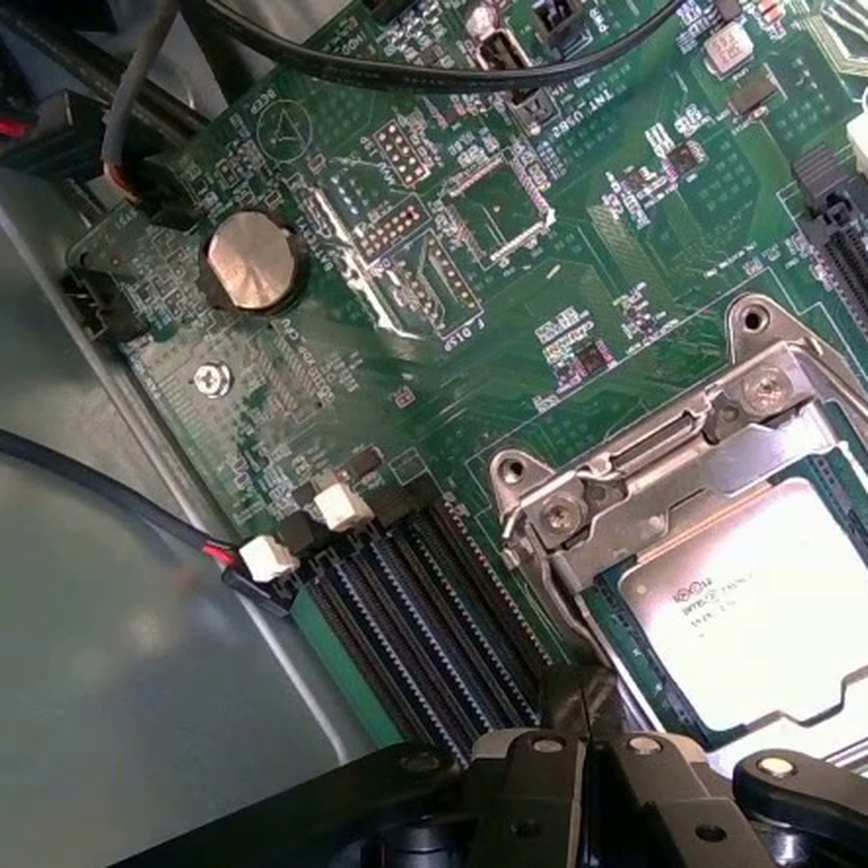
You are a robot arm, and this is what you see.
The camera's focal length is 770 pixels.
- With x increasing rightward in the image, would sorting the list [the coin battery seen at x=253, y=261, the cpu] by descending x leave it unchanged?
- No.
- After rotating the photo 90 degrees counterclockwise, is the coin battery seen at x=253, y=261 higher or lower than the metal-framed socket?
- Lower.
